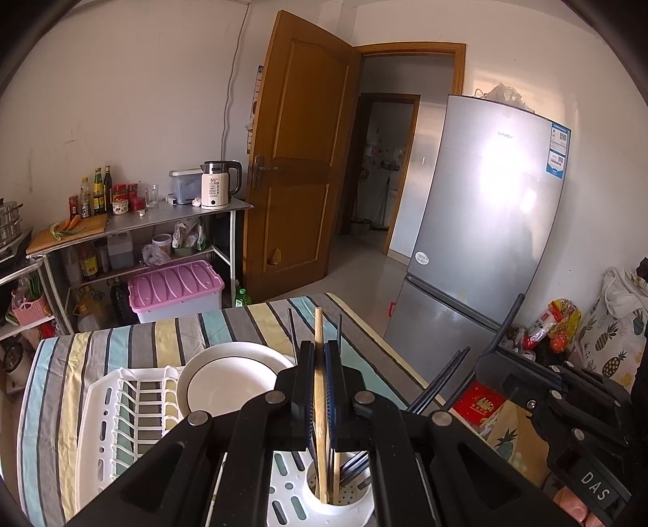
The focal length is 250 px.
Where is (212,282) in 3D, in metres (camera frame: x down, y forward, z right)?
(-0.007, 1.285, -0.602)

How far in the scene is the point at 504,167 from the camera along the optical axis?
1.942 ft

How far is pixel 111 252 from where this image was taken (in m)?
1.00

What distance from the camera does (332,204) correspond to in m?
1.84

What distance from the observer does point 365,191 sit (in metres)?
3.47

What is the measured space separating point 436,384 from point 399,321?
92.7 centimetres

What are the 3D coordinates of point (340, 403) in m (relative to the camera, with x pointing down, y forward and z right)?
(0.040, 0.076, 0.007)

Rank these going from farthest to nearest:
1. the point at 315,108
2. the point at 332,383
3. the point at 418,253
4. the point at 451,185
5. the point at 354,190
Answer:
the point at 354,190 → the point at 315,108 → the point at 418,253 → the point at 451,185 → the point at 332,383

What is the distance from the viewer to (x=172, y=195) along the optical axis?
1230 millimetres

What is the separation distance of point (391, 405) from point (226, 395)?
26.6 cm

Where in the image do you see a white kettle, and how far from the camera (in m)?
(216, 185), 1.052 m

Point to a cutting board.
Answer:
(90, 226)

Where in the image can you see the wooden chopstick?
[319, 365]

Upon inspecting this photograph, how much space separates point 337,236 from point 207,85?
2518 mm

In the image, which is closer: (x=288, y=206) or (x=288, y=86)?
(x=288, y=86)

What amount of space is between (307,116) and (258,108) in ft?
1.15

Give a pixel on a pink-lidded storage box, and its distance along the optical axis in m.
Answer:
(175,290), 1.160 m

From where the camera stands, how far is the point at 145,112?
87.9 centimetres

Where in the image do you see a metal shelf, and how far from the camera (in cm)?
(170, 214), 100.4 cm

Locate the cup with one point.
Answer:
[344, 501]

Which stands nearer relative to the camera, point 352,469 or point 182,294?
point 352,469

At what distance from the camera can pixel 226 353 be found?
11.98 inches

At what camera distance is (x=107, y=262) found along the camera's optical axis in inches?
39.93
